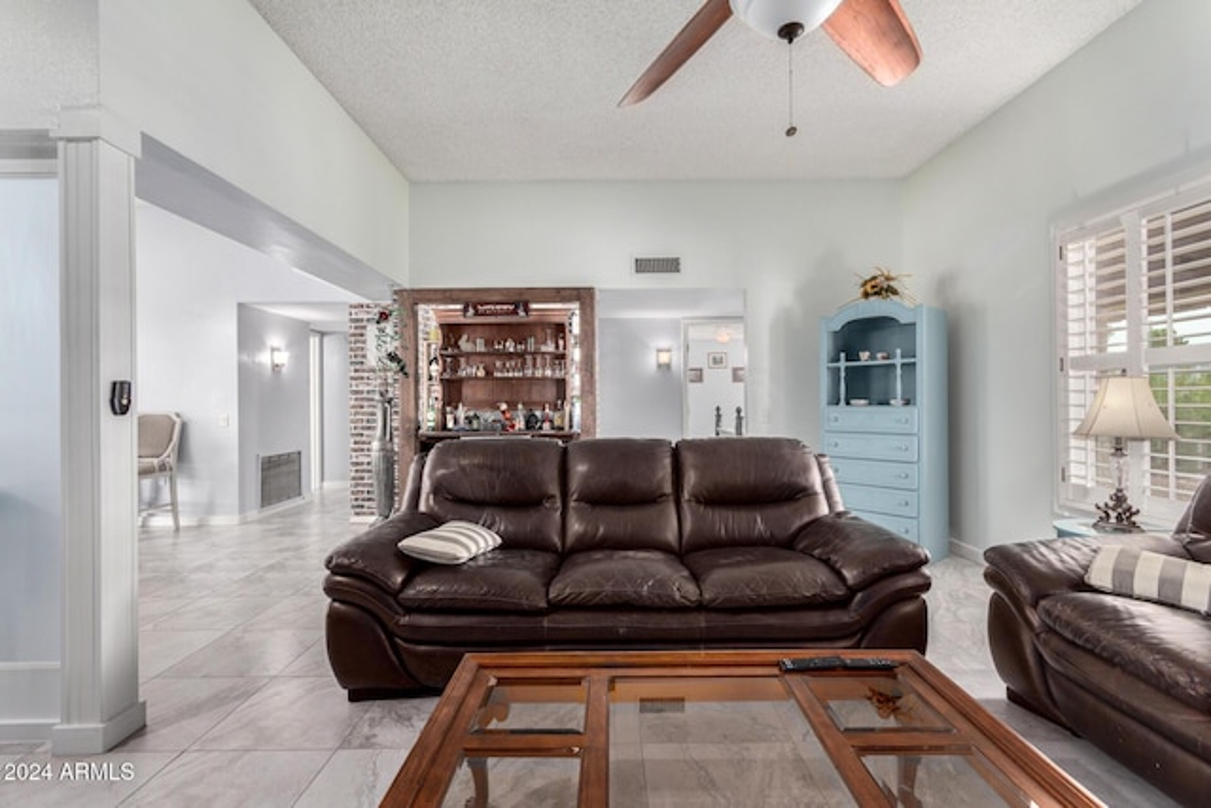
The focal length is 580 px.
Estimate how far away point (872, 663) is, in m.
1.741
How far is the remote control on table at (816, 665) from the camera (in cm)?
172.4
